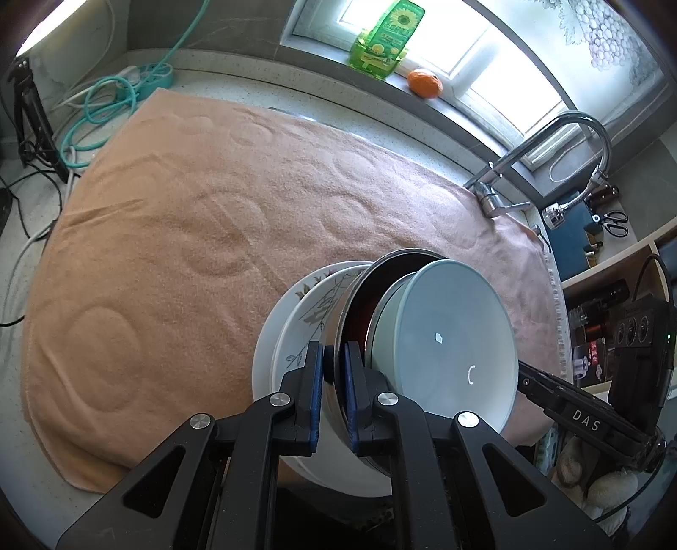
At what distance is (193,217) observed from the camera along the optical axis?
0.212 meters

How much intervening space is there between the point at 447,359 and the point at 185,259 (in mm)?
213

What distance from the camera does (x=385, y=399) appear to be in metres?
0.079

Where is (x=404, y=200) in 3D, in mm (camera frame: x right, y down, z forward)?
(93, -107, 324)

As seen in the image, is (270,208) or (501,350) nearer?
(501,350)

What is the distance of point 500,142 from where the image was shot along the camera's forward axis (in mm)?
549

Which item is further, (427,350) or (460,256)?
(460,256)

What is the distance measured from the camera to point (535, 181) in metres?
0.582

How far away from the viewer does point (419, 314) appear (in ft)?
0.442

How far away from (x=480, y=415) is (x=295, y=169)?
0.287 metres

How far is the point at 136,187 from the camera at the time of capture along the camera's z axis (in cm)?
19.4

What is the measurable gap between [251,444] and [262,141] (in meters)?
0.313

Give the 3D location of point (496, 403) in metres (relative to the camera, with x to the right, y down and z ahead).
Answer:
(0.101, 0.076, 0.125)

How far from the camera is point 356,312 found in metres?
0.131

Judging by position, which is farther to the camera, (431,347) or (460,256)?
(460,256)

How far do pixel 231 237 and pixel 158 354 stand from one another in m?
0.121

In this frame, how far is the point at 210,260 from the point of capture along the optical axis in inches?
8.12
